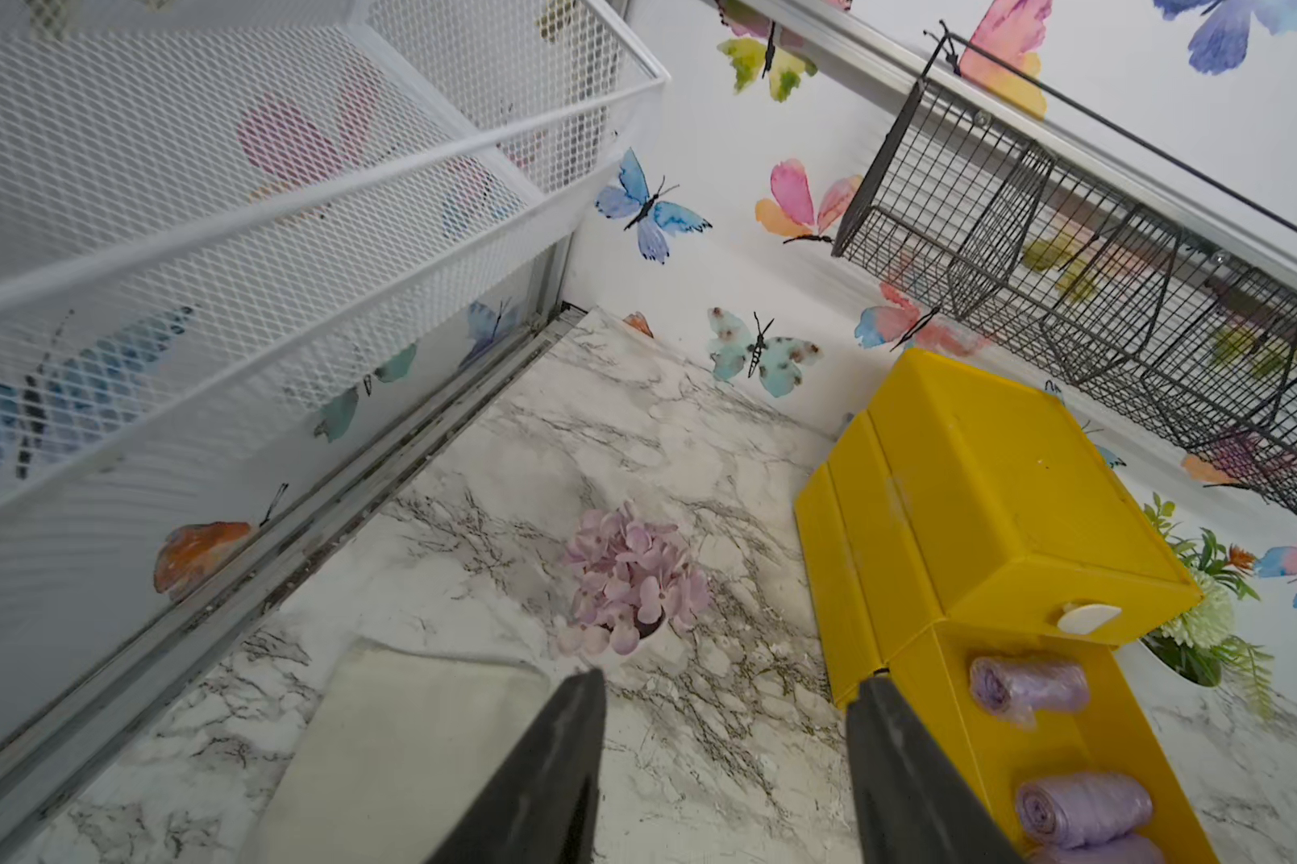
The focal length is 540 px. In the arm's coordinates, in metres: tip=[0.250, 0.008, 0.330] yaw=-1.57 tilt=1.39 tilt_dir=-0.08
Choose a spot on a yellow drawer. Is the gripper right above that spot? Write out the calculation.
Yellow drawer: at (1033, 533)
Spot straight below the gripper: below the picture
Gap right in the picture ≈ 0.255 m
Gap up in the picture ≈ 0.175 m
Picture right, in the arm's axes = (cos(yaw), sin(yaw)) = (cos(-1.57), sin(-1.57)) = (0.001, -1.000)
Picture up, in the arm's axes = (-sin(yaw), cos(yaw)) = (1.000, 0.001)
Move = gap right × picture right + gap up × picture up = 0.255 × (0.001, -1.000) + 0.175 × (1.000, 0.001) = (0.175, -0.255) m
New position = tip + move = (0.250, 0.008) + (0.175, -0.255) = (0.425, -0.247) m
Distance to move = √(0.175² + (-0.255)²) = 0.309 m
Lined up (within 0.02 m)? 0.309 ≥ 0.02, so no
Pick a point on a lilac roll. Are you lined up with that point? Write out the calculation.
Lilac roll: at (1087, 808)
Spot straight below the gripper: below the picture
Gap right in the picture ≈ 0.356 m
Gap up in the picture ≈ 0.078 m
Picture right, in the arm's axes = (cos(yaw), sin(yaw)) = (cos(-1.57), sin(-1.57)) = (0.001, -1.000)
Picture up, in the arm's axes = (-sin(yaw), cos(yaw)) = (1.000, 0.001)
Move = gap right × picture right + gap up × picture up = 0.356 × (0.001, -1.000) + 0.078 × (1.000, 0.001) = (0.078, -0.356) m
New position = tip + move = (0.250, 0.008) + (0.078, -0.356) = (0.328, -0.348) m
Distance to move = √(0.078² + (-0.356)²) = 0.364 m
Lined up (within 0.02 m)? 0.364 ≥ 0.02, so no
